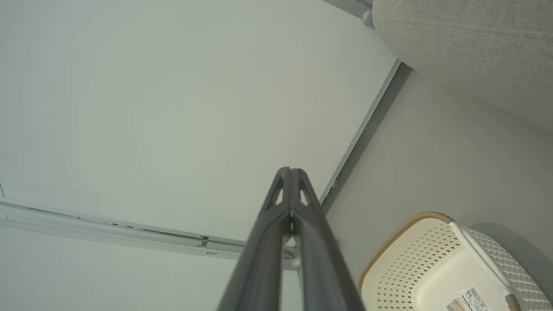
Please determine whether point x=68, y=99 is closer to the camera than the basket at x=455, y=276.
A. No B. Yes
A. No
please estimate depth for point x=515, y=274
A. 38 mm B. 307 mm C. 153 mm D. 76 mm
B. 307 mm
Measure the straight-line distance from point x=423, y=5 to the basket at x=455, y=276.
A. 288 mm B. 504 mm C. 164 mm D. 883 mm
B. 504 mm
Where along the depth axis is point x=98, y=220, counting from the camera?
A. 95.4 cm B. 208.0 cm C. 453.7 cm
A. 95.4 cm
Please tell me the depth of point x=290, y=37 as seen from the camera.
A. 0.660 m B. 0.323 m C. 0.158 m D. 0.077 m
A. 0.660 m
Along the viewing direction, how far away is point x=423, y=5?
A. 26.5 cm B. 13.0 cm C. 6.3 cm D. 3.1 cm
A. 26.5 cm
